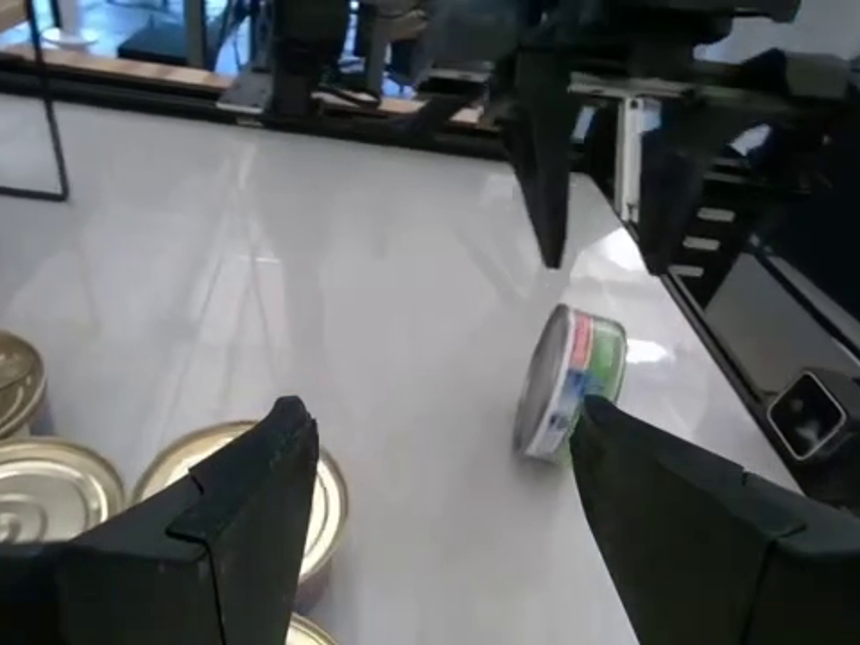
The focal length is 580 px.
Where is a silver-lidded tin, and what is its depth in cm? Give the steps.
Location: (576, 368)
Edges: (547, 459), (594, 316)
Size in the image = √((594 - 547)² + (459 - 316)²) = 151 px
Real size ≈ 8.1 cm
Depth = focal length · real size / size in the image = 580 · 8.1 / 151 = 31.1 cm
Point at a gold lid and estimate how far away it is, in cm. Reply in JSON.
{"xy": [31, 490], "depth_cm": 22.5}
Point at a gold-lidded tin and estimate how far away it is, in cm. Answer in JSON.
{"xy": [325, 518], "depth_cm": 23.5}
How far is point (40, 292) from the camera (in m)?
0.386
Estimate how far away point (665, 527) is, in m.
0.075
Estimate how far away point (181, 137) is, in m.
0.613
